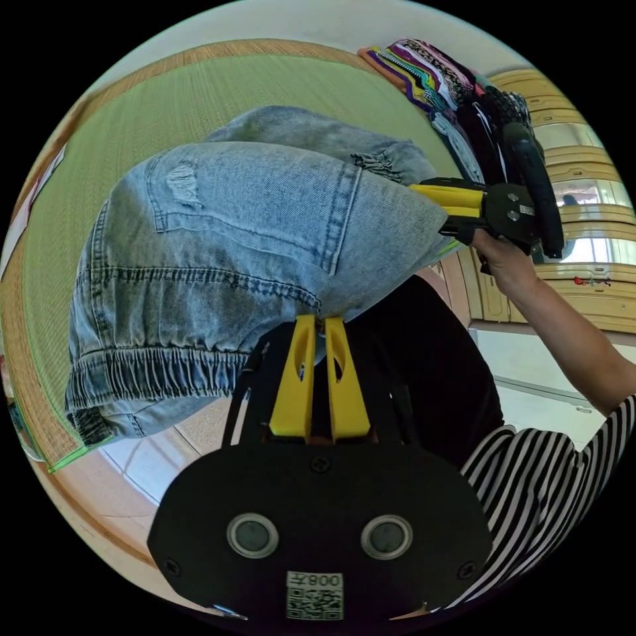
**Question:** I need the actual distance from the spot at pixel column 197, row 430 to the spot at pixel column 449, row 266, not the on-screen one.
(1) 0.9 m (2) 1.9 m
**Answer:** 2

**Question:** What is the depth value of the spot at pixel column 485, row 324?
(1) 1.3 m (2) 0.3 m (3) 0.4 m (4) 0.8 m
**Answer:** 1

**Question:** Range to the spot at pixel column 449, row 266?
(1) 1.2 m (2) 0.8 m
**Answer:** 1

